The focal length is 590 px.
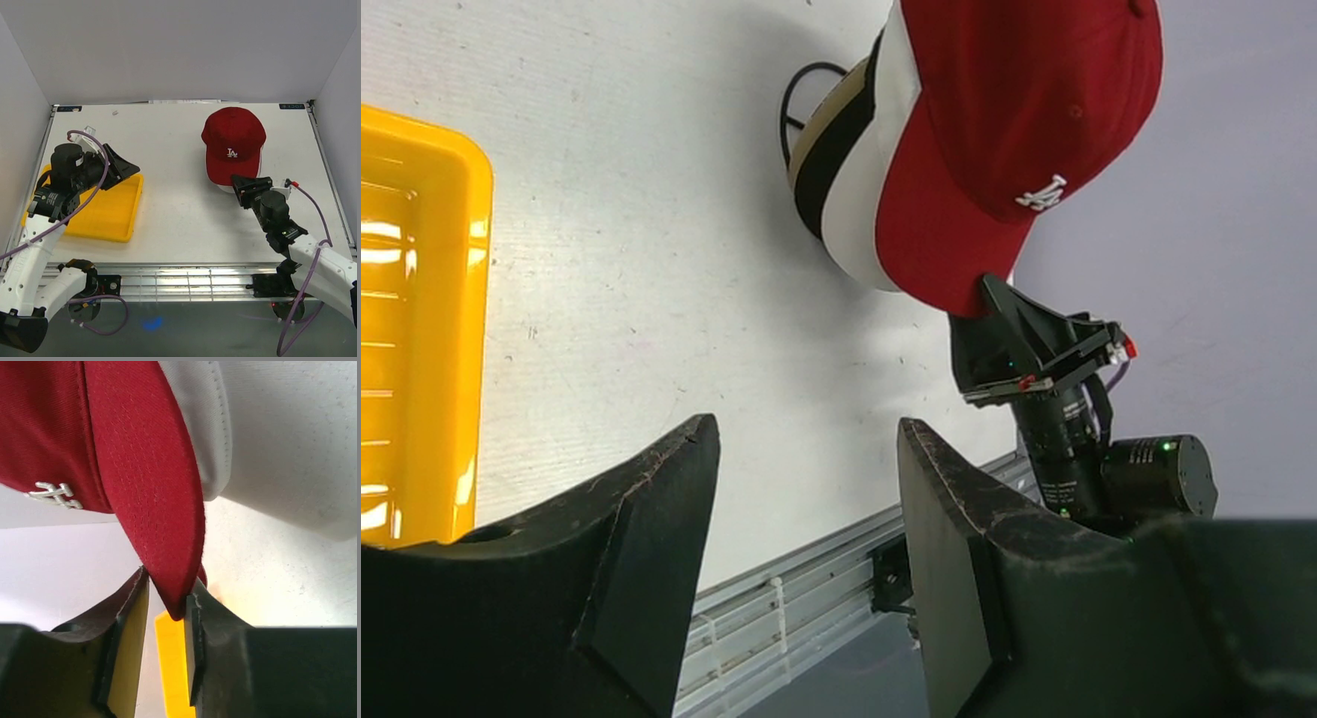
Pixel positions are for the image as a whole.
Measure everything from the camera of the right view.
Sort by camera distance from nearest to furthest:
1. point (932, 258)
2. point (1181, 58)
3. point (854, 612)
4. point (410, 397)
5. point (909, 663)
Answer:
1. point (410, 397)
2. point (932, 258)
3. point (854, 612)
4. point (909, 663)
5. point (1181, 58)

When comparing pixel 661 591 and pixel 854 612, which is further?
pixel 854 612

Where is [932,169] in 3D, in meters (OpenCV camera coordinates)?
(0.069, -0.127, 0.383)

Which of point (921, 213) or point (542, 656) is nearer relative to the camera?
point (542, 656)

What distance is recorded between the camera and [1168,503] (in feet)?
1.331

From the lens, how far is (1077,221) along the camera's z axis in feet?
2.620

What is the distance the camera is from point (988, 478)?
0.101 m

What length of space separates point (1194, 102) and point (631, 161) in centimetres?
67.4

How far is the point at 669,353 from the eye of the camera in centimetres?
42.1

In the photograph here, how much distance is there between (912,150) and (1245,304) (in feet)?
1.757

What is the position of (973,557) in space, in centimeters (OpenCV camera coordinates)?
(1.7, 2.2, 6.7)

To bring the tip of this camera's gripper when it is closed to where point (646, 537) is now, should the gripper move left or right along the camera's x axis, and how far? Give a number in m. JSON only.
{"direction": "left", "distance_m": 0.023}

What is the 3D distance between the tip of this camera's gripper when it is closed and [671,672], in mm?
62

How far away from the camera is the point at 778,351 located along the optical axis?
1.638ft

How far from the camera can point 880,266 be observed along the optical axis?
44.5 centimetres

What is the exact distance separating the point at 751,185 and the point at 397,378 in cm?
28.0

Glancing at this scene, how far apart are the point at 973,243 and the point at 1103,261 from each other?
0.455 metres

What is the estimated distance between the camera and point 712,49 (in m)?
0.440

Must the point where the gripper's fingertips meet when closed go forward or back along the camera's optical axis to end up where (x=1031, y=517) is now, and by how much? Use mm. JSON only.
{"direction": "back", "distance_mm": 68}

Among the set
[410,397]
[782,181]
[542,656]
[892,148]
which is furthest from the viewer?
[782,181]

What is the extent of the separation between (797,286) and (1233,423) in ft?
1.853

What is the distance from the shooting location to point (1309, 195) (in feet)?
2.083

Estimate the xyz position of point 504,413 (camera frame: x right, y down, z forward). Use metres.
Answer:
(-0.189, 0.029, 0.340)

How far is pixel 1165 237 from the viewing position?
73.1 centimetres

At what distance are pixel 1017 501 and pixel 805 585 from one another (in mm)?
477

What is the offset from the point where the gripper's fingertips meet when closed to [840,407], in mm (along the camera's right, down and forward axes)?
(18, 24, 410)

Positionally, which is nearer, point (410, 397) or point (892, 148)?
point (410, 397)
